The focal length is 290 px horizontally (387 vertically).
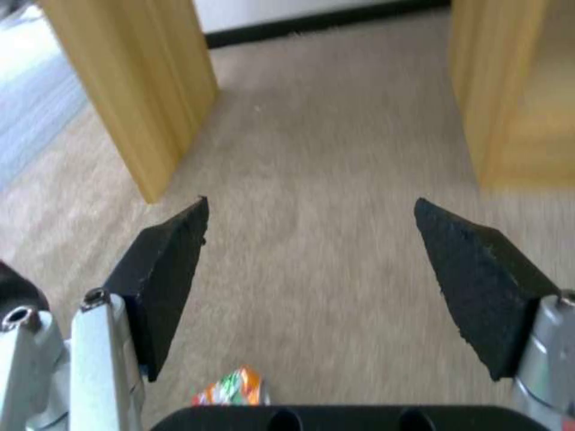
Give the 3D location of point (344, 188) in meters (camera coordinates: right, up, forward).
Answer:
(0.113, 0.038, 0.580)

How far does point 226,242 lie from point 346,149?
0.987ft

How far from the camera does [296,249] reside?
1.699ft

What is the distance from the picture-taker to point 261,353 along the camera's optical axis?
424 mm

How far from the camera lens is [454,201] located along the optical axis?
502 mm

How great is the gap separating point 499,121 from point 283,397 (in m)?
0.439

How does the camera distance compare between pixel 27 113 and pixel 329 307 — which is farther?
pixel 27 113

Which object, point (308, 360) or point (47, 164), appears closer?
point (308, 360)

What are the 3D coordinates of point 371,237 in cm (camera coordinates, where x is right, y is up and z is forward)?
(14.5, -3.2, 50.1)

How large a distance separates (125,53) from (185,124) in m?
0.215

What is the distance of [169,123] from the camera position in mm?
723

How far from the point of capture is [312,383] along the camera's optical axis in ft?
1.271

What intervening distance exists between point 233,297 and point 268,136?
34.7cm

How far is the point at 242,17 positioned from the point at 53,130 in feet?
2.464

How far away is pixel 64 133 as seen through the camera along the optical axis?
3.301 ft

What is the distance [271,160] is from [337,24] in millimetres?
562

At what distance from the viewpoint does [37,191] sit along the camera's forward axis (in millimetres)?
818

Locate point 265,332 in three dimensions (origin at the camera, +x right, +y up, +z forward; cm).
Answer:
(-3.3, -13.6, 44.2)

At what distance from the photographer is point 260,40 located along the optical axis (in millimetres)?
1099

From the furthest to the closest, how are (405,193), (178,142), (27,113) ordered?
(27,113) > (178,142) > (405,193)

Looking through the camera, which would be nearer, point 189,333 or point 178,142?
point 189,333

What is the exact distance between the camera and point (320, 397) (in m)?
0.377

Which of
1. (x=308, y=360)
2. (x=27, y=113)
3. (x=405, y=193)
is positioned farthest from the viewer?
(x=27, y=113)
